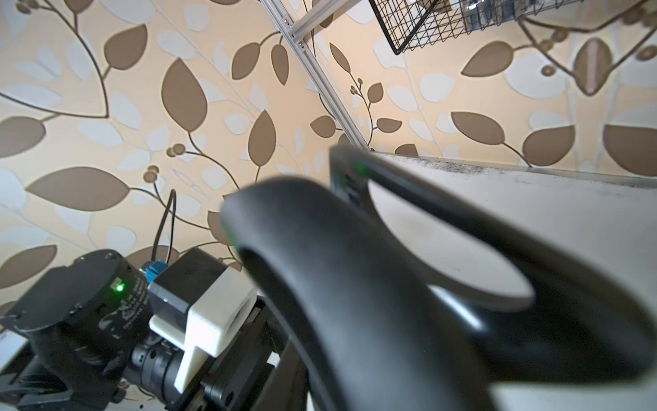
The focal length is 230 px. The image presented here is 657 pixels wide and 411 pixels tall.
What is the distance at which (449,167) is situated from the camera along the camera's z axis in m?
0.567

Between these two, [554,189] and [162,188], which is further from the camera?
[162,188]

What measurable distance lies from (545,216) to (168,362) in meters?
0.527

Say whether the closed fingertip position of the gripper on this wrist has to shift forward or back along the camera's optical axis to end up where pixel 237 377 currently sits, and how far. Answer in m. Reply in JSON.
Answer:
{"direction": "back", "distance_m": 0.020}

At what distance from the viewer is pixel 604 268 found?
11.99 inches

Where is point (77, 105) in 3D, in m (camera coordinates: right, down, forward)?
(-0.542, -0.188, 0.485)

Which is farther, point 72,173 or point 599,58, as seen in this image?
point 72,173

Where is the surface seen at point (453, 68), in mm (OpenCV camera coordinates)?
(219, -227, 421)

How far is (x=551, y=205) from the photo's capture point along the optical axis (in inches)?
15.15

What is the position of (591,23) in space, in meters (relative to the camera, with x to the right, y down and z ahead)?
(0.304, -0.196, 0.270)

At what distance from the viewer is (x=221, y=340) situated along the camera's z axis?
0.130m

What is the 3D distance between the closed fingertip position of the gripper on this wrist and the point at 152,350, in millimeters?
181

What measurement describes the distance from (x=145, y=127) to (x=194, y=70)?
177 millimetres

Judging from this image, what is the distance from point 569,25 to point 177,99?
2.422 feet

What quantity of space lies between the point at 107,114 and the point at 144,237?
0.283 meters

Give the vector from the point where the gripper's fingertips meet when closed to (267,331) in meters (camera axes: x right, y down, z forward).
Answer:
(-0.058, 0.053, 0.103)

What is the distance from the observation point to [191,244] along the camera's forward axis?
26.15 inches

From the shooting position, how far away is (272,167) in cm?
73.5

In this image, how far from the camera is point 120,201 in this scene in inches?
22.12

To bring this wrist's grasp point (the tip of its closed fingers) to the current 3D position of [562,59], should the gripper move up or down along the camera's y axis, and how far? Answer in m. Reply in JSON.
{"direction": "up", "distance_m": 0.230}

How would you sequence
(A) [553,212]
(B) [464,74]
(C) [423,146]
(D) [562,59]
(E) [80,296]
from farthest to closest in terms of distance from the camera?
(C) [423,146] > (B) [464,74] > (A) [553,212] > (D) [562,59] > (E) [80,296]

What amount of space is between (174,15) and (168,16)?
0.039 feet

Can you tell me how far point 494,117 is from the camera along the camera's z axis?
0.437m

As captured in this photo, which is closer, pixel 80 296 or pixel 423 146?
pixel 80 296

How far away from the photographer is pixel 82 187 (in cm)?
52.1

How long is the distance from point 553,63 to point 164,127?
0.769 meters

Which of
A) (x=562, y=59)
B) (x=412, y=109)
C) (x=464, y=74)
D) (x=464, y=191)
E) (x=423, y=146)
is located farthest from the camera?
(x=423, y=146)
